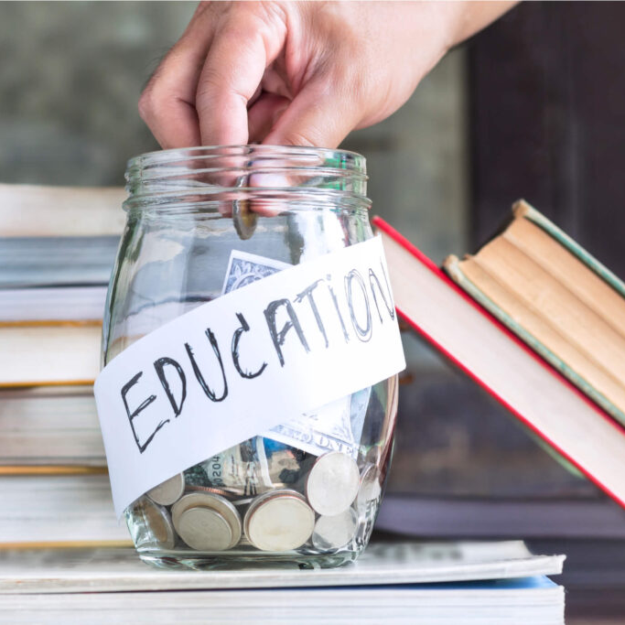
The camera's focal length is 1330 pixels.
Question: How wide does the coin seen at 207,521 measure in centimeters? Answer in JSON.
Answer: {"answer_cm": 2.4}

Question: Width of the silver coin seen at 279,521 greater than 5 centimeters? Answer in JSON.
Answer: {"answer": false}

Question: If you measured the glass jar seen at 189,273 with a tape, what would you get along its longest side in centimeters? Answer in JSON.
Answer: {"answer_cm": 14.2}

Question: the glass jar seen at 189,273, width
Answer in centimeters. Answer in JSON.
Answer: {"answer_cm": 9.9}

